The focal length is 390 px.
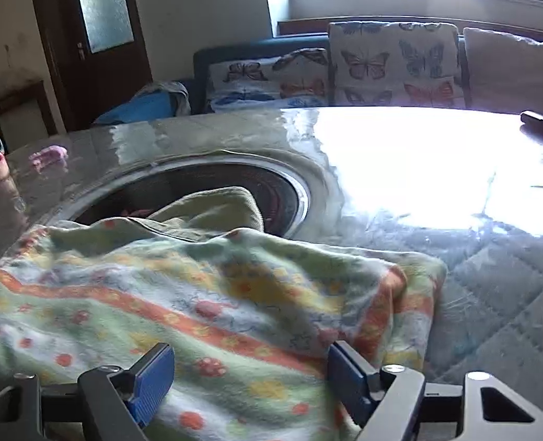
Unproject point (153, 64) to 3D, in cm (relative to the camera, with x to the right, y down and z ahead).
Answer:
(-69.2, -95.5, 213.4)

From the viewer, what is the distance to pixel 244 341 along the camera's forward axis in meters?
0.17

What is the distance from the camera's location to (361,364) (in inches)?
4.34

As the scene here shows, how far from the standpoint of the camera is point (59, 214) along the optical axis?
0.38 meters

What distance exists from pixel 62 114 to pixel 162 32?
3.474 feet

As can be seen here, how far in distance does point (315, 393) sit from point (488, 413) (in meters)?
0.09

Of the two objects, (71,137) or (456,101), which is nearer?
(71,137)

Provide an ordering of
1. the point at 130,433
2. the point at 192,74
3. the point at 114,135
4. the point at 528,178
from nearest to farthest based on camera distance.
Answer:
the point at 130,433 → the point at 528,178 → the point at 114,135 → the point at 192,74

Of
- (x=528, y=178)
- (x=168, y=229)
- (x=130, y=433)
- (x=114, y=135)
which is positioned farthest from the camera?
(x=114, y=135)

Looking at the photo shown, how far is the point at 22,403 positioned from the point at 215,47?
2.10 meters

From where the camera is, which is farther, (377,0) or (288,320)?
(377,0)

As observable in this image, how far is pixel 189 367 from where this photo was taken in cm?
15.9

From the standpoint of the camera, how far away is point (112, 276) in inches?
8.33

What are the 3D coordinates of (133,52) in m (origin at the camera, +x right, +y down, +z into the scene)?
(-0.919, -1.170, 2.370)

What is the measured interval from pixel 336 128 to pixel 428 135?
0.12 metres

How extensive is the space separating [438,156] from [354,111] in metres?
0.21

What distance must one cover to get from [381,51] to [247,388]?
172.9 centimetres

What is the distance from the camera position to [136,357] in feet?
0.52

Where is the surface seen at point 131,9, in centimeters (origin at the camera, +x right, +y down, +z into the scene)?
(-81.0, -129.5, 198.7)

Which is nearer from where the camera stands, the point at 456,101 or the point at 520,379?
the point at 520,379

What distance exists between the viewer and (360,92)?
5.446ft

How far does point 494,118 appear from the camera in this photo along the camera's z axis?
1.616 feet

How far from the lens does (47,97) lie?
2.44 metres
